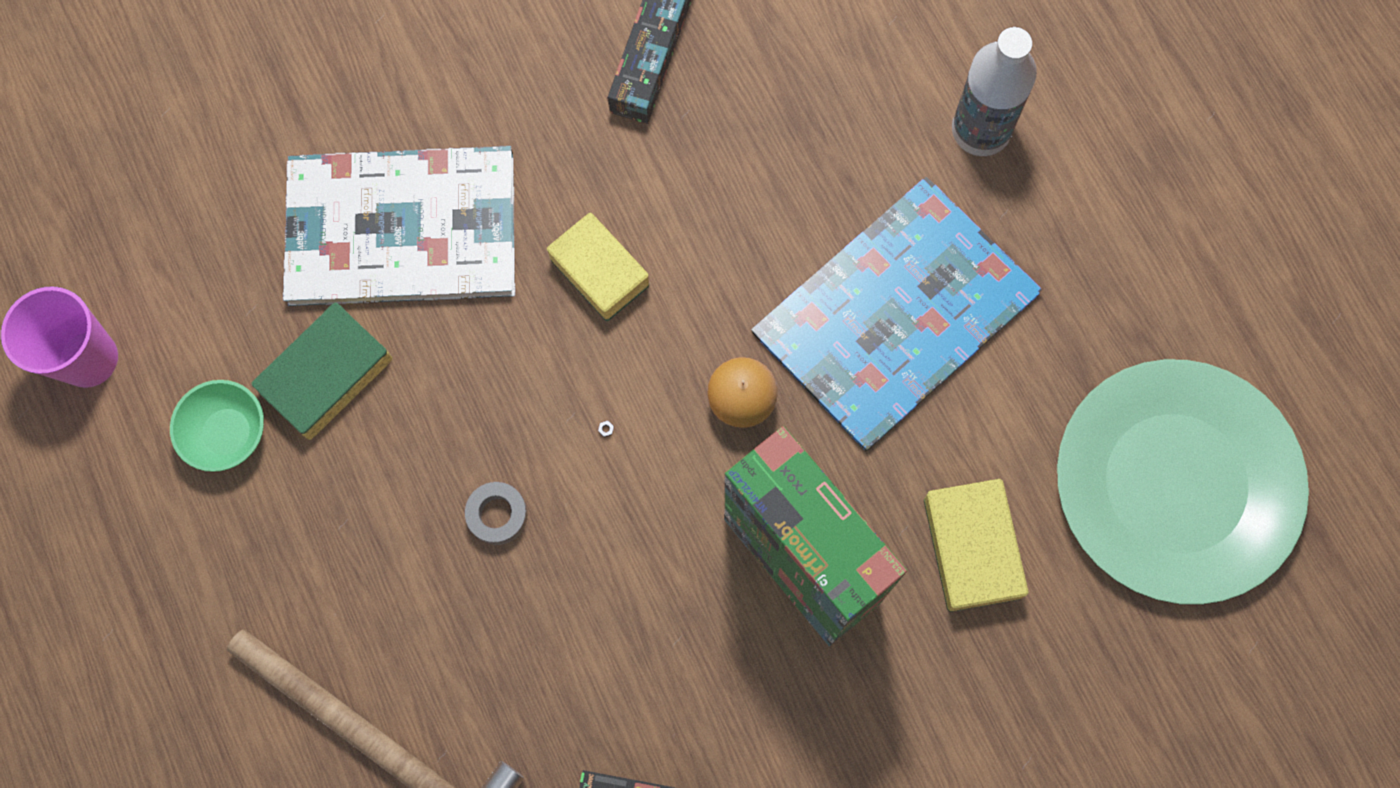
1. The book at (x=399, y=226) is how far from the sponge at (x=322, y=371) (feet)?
0.5ft.
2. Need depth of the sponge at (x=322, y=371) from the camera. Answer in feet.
4.8ft.
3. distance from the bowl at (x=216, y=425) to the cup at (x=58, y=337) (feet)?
0.6ft.
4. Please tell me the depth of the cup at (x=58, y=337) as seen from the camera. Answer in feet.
4.9ft.
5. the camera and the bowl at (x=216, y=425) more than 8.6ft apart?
No.
